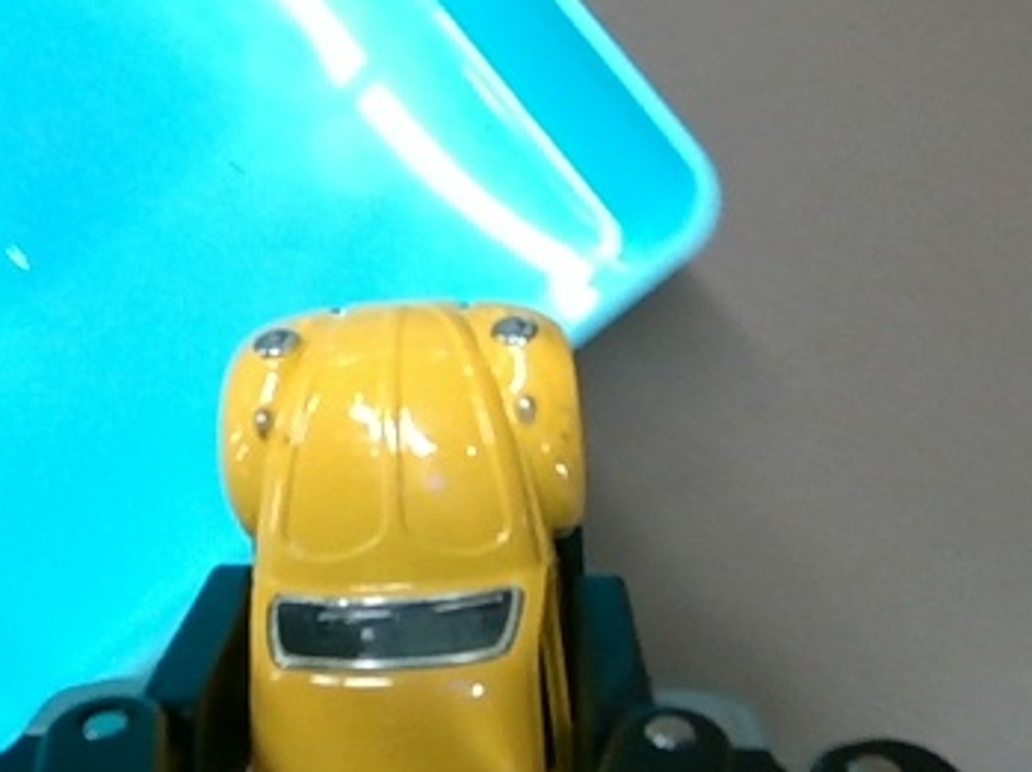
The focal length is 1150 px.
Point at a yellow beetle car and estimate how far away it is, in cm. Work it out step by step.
Pixel: (403, 439)
Edges: (252, 622), (557, 622)
Size in pixels = 557 - 252 = 305 px
Actual size ≈ 3.6 cm
Distance = focal length * actual size / size in pixels = 1150 * 3.6 / 305 = 13.6 cm
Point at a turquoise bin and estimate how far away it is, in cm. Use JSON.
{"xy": [28, 22], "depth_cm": 34.8}
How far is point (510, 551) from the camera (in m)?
0.134
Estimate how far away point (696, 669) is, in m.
0.322
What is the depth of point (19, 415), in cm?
33.7
